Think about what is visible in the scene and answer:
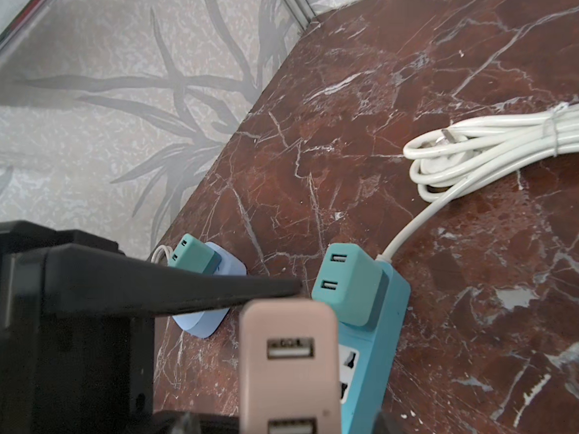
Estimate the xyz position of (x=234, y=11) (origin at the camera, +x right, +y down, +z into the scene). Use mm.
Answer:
(-112, -386, 696)

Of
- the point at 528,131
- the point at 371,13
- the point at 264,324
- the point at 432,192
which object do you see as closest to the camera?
the point at 264,324

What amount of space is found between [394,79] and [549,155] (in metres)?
0.22

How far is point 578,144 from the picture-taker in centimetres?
21.7

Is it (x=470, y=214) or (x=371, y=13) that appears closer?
(x=470, y=214)

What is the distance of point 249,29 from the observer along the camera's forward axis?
2.365 ft

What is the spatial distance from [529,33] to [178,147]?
585 millimetres

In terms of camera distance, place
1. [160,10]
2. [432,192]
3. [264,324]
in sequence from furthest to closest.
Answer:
1. [160,10]
2. [432,192]
3. [264,324]

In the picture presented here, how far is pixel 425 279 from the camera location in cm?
25.5

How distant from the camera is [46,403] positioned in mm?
92

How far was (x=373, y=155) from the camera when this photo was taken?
36.6 cm

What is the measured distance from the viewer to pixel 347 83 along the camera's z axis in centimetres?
48.4

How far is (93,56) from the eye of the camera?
586 millimetres

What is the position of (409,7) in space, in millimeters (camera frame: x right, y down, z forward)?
(164, -270, 482)

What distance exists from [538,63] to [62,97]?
2.178 feet

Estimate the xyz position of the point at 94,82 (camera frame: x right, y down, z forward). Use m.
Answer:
(-0.345, -0.220, 0.593)

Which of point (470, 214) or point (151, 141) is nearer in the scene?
point (470, 214)

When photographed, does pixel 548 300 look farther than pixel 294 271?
No

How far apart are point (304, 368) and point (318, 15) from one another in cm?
80.5

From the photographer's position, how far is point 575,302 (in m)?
0.19

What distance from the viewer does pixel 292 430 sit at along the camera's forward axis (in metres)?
0.08

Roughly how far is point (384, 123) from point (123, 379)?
0.34 metres

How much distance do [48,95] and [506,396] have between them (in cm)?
70.9
